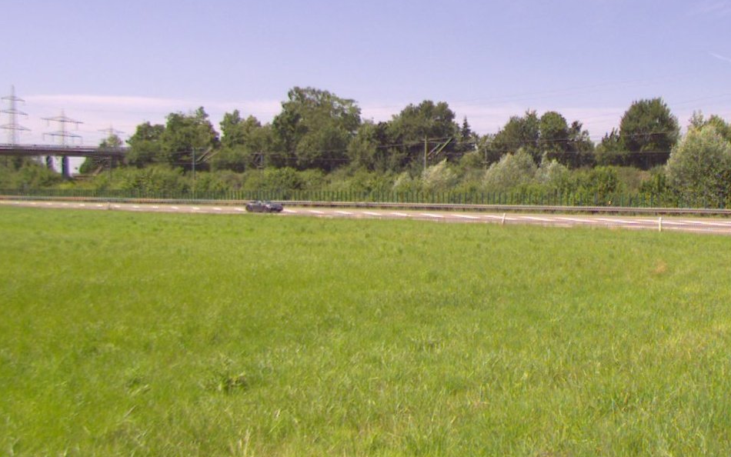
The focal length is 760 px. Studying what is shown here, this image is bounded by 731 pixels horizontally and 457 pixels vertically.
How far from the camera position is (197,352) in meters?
11.2

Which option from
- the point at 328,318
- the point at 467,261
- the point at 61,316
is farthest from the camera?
the point at 467,261

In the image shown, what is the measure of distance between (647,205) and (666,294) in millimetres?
51675

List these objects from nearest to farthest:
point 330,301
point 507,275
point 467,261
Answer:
point 330,301 < point 507,275 < point 467,261

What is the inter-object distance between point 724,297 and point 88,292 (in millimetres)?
13635

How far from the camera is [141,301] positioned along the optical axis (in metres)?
16.8

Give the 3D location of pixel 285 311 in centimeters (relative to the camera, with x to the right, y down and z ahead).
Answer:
(-142, 148, 1468)

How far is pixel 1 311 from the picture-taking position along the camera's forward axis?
48.8 feet

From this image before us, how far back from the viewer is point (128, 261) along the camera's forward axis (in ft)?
81.9

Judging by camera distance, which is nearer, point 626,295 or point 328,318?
point 328,318

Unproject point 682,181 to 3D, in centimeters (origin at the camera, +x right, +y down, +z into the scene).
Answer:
(2726, -393, 6260)

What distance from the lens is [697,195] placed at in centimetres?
6179

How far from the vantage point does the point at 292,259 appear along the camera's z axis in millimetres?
25093

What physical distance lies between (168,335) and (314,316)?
8.37 ft

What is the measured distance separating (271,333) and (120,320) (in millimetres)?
2851

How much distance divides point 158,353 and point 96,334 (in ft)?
6.40

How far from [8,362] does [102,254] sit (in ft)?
55.3

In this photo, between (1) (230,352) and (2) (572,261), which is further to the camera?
(2) (572,261)

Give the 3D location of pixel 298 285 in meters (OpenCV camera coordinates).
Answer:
(-1.55, 1.31, 18.89)

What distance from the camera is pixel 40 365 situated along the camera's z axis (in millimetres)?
10456

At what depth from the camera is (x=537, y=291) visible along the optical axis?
16767 mm

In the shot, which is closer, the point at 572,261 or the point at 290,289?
the point at 290,289

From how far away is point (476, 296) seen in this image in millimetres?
16103
